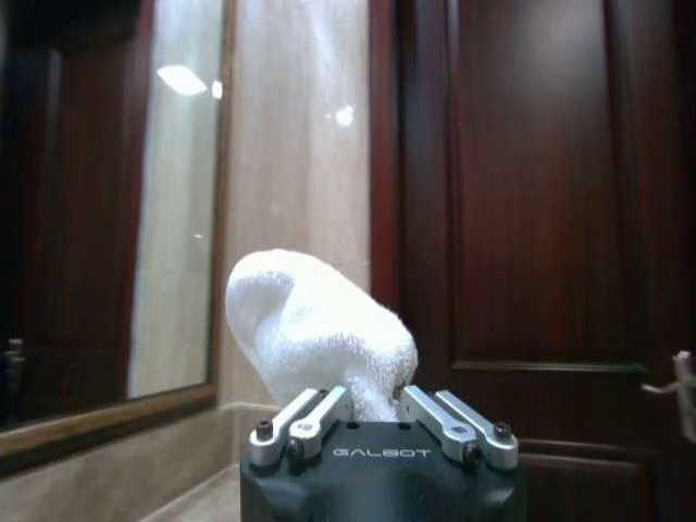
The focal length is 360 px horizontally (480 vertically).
**What's the distance between the spot at pixel column 228, row 364 and the spot at pixel column 74, row 234?
a) 1375 mm
b) 813 mm**
b

**What's the distance between the spot at pixel column 37, row 236 and the spot at pixel column 339, row 57?
a) 408 mm
b) 232 mm
c) 715 mm
d) 1255 mm**
d

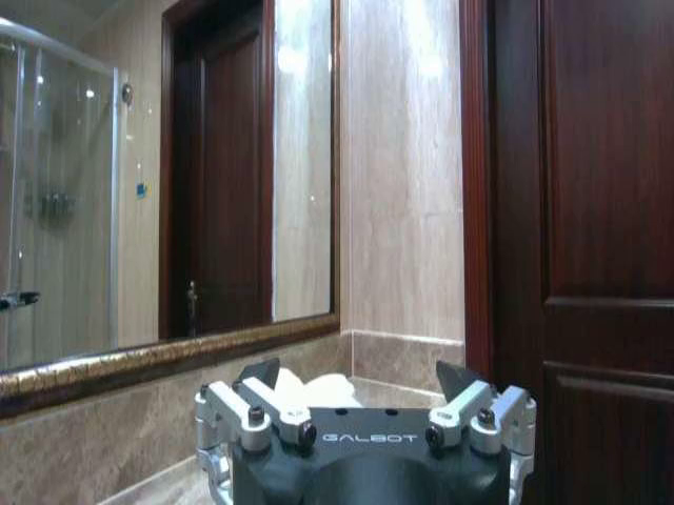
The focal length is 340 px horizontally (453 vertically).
**What's the distance between the spot at pixel column 411, row 44 and the spot at pixel column 562, row 469?
a) 2175 mm
b) 1025 mm**
b

**What's the distance between the spot at pixel column 478, row 88 and the spot at pixel column 473, row 338?
a) 896 mm
b) 297 mm
c) 171 mm
d) 516 mm**
d

